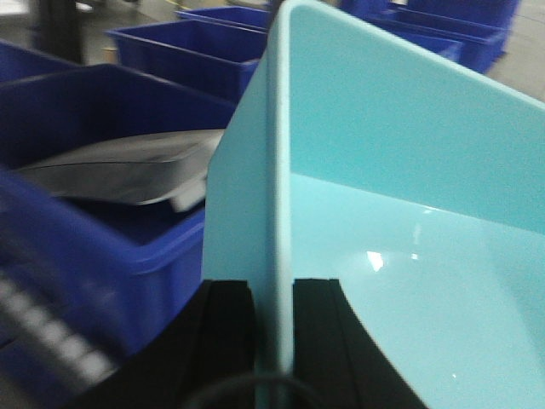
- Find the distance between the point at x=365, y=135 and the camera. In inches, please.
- Roughly 9.0 inches.
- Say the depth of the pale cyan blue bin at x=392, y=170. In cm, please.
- Close to 24.8 centimetres.
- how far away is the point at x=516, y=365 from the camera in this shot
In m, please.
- About 0.232 metres from the camera.
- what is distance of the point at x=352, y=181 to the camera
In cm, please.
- Approximately 25.1 centimetres.
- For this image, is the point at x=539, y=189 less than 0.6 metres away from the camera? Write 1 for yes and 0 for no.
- 1
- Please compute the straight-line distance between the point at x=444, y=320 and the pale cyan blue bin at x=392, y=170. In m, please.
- I'd say 0.087 metres.
